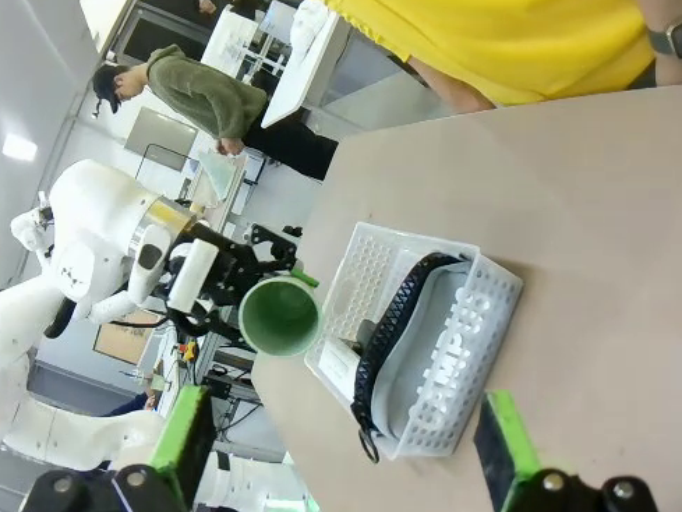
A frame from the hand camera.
- the surface at (x=327, y=265) depth (from camera) (cm): 81
- farther from lens, the surface at (x=505, y=168) or the surface at (x=336, y=445): surface at (x=336, y=445)
- closest to lens, the surface at (x=357, y=236) or the surface at (x=530, y=341): surface at (x=530, y=341)
